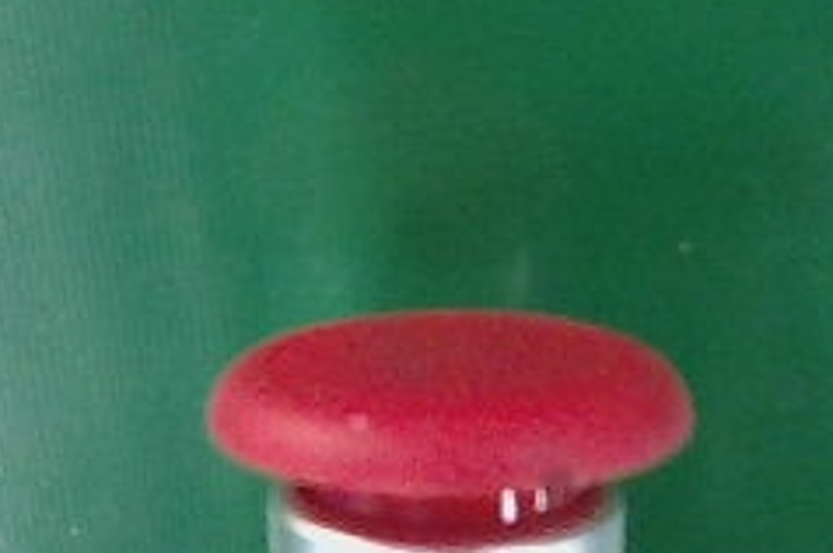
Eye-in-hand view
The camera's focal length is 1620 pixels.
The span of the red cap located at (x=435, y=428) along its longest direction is 41 mm.
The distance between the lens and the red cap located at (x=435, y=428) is 131 mm.
